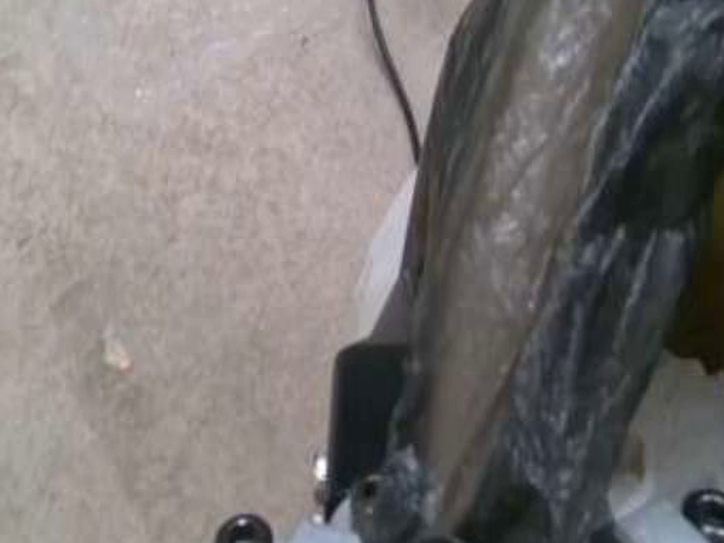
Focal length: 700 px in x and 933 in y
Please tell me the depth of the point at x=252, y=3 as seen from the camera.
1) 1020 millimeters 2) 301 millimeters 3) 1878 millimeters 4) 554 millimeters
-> 4
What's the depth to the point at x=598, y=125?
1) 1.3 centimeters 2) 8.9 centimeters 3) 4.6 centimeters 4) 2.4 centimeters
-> 2
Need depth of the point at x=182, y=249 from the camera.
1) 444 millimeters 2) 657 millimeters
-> 1
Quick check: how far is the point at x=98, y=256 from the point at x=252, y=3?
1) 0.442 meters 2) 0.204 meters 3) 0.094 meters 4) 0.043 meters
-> 2
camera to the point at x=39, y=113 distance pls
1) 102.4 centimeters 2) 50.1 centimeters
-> 2
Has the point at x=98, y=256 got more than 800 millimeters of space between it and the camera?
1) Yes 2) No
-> 2
